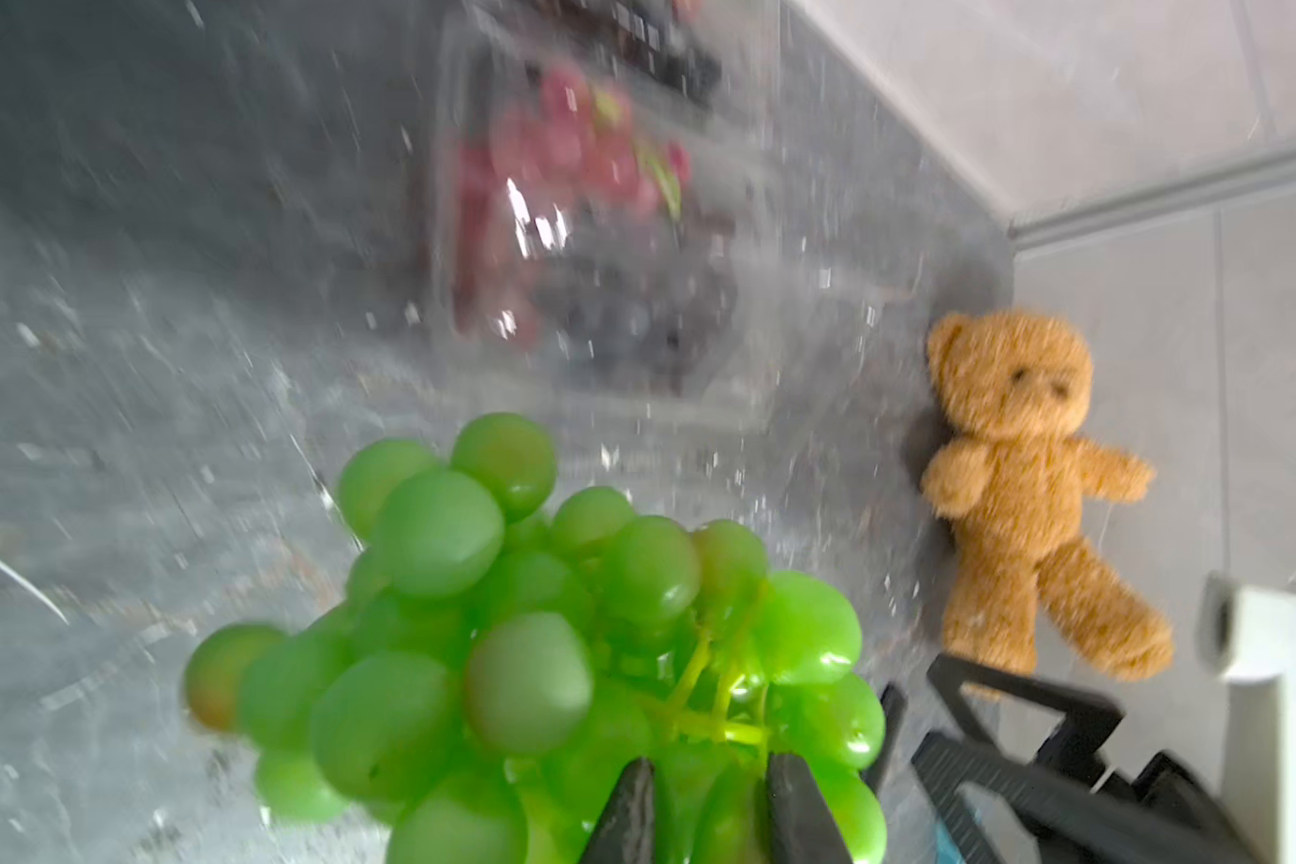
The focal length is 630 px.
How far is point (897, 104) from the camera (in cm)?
56.2
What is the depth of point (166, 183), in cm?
21.2
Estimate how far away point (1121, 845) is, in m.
0.182
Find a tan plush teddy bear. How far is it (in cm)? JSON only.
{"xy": [1012, 477], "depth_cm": 52.7}
